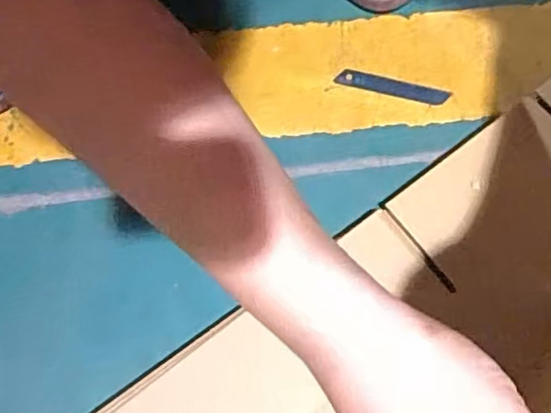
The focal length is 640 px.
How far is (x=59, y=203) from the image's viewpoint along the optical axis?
1.774 feet

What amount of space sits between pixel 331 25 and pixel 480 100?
153 millimetres

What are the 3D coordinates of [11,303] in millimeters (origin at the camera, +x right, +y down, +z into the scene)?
(-214, 79, 533)

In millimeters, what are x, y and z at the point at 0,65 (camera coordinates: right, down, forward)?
(-118, -61, 280)

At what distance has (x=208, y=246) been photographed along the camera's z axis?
242 mm

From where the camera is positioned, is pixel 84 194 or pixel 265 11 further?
pixel 265 11

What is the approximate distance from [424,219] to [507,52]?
198 mm

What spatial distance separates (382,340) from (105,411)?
11.94 inches

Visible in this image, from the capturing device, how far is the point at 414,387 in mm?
211

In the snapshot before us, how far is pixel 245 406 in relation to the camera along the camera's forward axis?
17.76 inches

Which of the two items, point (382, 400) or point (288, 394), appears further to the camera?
point (288, 394)

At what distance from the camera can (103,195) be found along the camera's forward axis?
21.09 inches

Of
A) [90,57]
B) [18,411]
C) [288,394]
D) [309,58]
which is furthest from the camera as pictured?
[309,58]

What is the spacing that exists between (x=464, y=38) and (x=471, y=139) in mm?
121

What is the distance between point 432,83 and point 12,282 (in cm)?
39.8

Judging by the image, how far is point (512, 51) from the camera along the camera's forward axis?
575 mm

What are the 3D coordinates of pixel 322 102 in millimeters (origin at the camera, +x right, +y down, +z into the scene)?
(42, -92, 563)

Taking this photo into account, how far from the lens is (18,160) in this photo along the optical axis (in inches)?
21.43

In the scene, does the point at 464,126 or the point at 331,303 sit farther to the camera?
the point at 464,126

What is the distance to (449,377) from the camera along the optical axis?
0.689 ft

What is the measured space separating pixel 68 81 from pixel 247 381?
0.859 feet

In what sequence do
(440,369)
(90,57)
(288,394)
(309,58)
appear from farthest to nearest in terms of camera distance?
1. (309,58)
2. (288,394)
3. (90,57)
4. (440,369)

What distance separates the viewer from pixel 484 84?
56.5 cm
